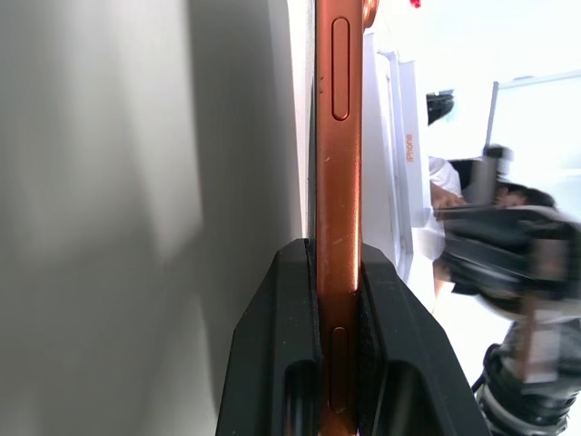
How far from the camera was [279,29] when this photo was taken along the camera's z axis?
14.1 cm

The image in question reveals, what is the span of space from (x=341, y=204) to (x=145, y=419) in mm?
62

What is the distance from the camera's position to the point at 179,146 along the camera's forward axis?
0.088 meters

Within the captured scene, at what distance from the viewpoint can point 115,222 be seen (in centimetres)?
7.2

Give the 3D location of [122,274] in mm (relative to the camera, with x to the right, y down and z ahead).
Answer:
(-35, 12, 73)

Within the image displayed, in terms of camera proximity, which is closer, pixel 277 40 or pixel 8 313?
pixel 8 313

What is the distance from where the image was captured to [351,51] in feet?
0.228

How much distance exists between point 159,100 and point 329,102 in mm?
41

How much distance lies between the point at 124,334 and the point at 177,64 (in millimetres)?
65

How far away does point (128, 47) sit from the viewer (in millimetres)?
76

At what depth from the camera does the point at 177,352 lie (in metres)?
0.083

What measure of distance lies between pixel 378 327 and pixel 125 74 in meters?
0.072

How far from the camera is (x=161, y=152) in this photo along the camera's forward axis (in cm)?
8.3

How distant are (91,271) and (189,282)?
25 mm

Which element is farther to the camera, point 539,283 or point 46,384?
point 539,283

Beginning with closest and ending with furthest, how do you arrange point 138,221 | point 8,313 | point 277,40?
1. point 8,313
2. point 138,221
3. point 277,40

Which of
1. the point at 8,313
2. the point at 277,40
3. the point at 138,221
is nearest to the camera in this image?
the point at 8,313

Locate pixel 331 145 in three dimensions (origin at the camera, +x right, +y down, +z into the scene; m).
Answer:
(0.008, -0.014, 0.069)

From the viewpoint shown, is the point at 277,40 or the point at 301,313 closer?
the point at 301,313

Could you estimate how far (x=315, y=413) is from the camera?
2.35 inches

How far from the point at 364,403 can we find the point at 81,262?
0.059 meters

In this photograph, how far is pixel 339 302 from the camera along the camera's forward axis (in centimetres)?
6.9

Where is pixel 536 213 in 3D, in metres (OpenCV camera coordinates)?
(0.120, -0.002, 0.173)
